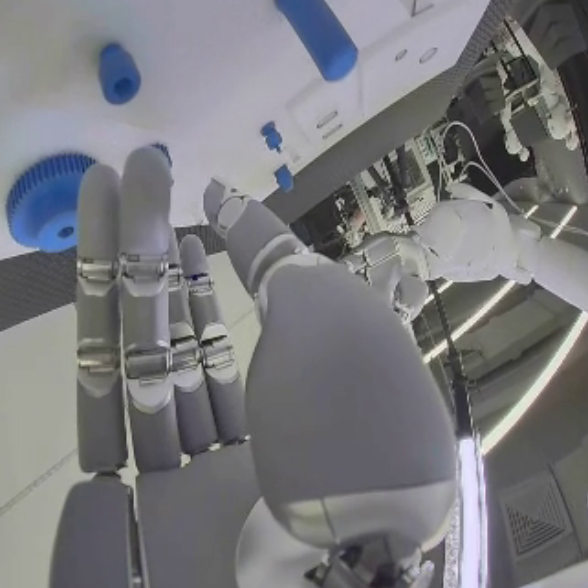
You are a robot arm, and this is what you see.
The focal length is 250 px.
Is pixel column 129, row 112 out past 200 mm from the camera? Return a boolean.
False

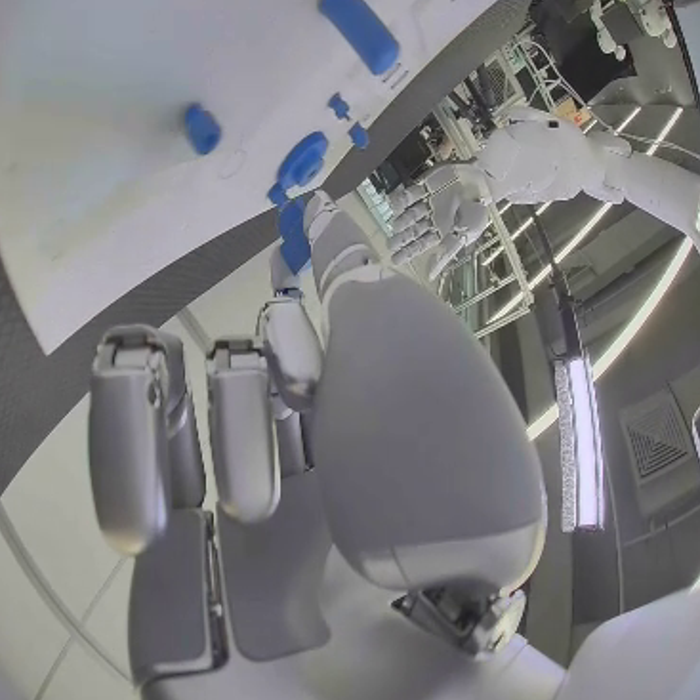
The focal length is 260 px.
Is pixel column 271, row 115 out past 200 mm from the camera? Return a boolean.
False

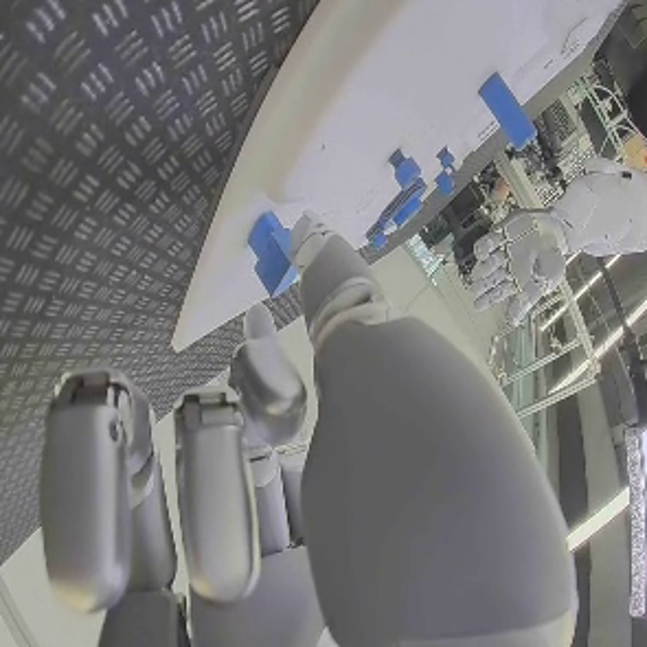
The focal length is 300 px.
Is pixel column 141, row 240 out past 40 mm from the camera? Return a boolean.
True

